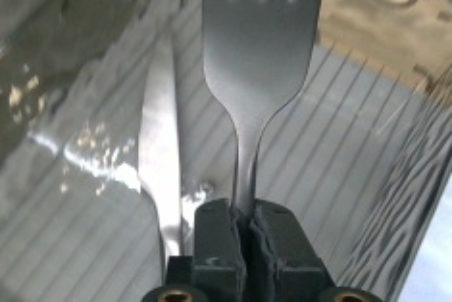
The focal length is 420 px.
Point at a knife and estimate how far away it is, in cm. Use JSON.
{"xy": [160, 164], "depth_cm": 21.0}
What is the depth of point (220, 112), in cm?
22.5
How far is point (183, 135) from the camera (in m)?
0.22
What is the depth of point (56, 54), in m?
0.18
